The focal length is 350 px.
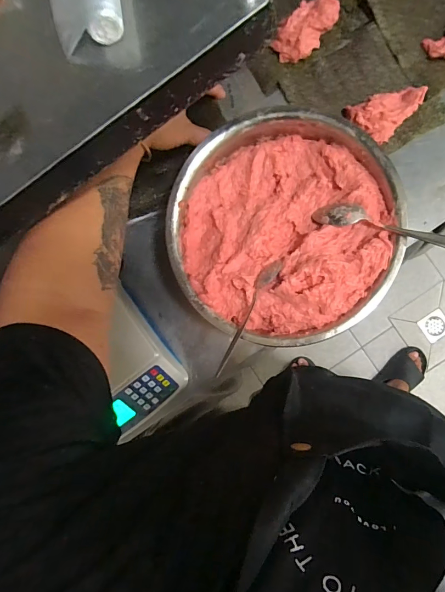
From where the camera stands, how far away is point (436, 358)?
1193 mm

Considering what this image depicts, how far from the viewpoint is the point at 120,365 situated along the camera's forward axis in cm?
51.9

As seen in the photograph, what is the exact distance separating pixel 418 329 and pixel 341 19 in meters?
1.016

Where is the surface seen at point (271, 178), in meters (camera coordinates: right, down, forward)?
(0.069, -0.152, 0.484)

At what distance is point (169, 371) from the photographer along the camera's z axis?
540mm

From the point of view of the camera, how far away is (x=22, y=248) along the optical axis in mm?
341

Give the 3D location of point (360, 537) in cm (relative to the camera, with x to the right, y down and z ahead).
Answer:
(8.3, 14.7, 18.8)

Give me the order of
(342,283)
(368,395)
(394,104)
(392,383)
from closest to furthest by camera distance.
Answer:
(368,395) → (342,283) → (394,104) → (392,383)

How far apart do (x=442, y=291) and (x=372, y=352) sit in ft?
1.122

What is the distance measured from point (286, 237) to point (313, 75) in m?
0.289

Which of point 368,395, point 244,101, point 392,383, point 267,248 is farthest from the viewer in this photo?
point 392,383

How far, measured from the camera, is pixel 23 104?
0.310 metres

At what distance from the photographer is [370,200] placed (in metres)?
0.428

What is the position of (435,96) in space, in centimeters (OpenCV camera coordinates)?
(32.6, -29.9, 53.1)

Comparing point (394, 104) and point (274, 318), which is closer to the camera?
point (274, 318)

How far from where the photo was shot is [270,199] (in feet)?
1.554

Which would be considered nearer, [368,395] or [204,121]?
[368,395]

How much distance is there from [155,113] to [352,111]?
1.177 feet

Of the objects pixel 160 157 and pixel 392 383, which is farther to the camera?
pixel 392 383

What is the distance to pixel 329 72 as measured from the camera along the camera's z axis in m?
0.575

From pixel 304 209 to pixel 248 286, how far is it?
0.132 metres

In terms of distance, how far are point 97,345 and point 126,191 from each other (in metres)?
0.186

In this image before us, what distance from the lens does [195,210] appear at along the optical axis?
0.490 metres
